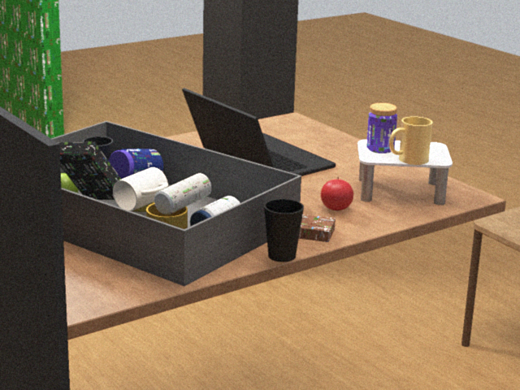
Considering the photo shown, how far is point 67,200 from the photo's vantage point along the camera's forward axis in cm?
223.3

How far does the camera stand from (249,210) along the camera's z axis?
7.262ft

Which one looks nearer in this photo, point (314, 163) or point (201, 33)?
point (314, 163)

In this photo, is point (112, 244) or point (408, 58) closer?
point (112, 244)

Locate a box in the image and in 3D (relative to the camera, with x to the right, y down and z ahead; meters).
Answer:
[317,228], at (0.125, 0.074, 2.313)

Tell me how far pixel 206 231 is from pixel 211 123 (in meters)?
0.667

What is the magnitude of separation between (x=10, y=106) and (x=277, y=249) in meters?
3.908

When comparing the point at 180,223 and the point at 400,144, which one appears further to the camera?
the point at 400,144

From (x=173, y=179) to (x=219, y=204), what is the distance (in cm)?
30.4

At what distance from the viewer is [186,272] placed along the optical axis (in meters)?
2.088

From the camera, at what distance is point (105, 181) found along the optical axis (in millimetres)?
2384

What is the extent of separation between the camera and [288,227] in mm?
2174

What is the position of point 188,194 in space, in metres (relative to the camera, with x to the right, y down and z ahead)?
(-0.152, -0.001, 2.238)

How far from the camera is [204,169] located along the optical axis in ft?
8.252

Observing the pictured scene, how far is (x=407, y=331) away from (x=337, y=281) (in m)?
0.435

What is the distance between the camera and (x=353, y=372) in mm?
3425

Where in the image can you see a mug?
(139,188)

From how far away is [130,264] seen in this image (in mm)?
2171

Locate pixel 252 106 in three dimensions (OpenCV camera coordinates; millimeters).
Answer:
(-28, -323, 3882)
